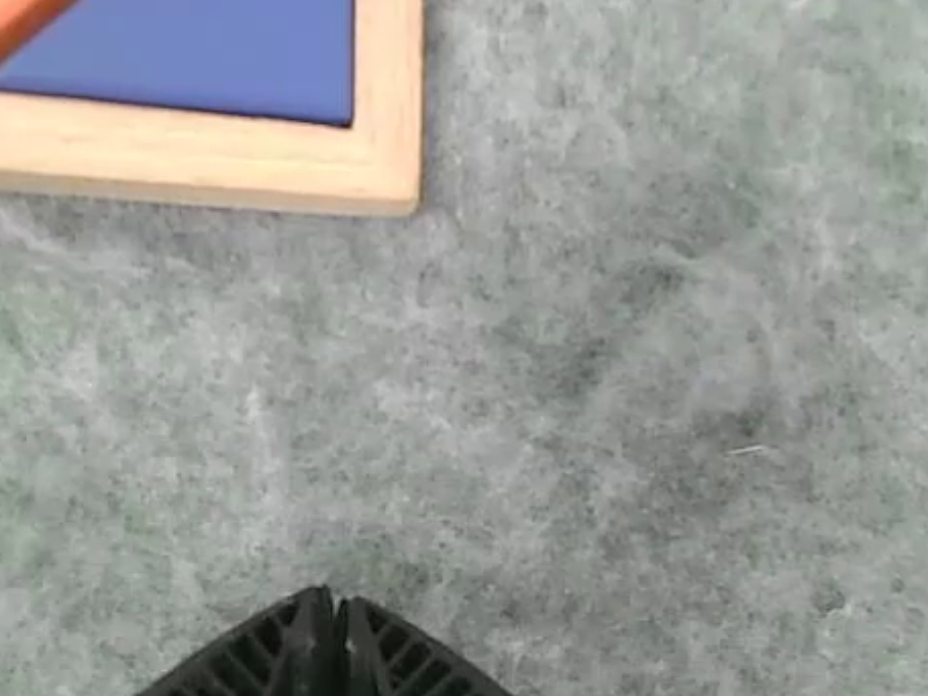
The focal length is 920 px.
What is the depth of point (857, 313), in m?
0.153
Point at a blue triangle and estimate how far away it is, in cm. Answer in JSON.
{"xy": [251, 50], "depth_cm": 12.7}
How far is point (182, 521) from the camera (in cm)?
13.0
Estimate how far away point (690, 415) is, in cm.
14.6
